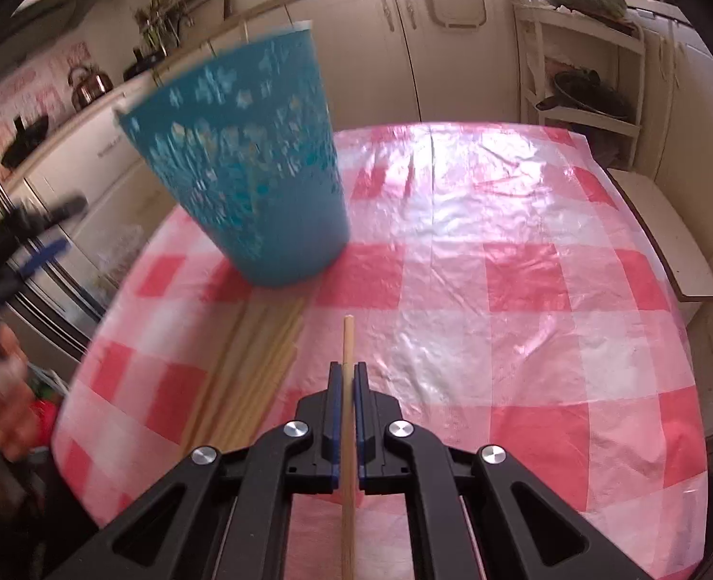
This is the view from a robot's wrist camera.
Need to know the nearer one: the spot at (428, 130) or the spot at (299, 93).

spot at (299, 93)

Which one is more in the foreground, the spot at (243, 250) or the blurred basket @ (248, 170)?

blurred basket @ (248, 170)

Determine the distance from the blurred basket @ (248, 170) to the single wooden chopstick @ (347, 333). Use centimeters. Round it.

10

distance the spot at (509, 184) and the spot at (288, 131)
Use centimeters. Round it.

19

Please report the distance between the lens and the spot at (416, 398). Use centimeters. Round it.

14

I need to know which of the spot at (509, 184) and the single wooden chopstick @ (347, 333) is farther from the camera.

spot at (509, 184)

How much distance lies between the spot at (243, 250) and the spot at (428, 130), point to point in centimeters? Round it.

27

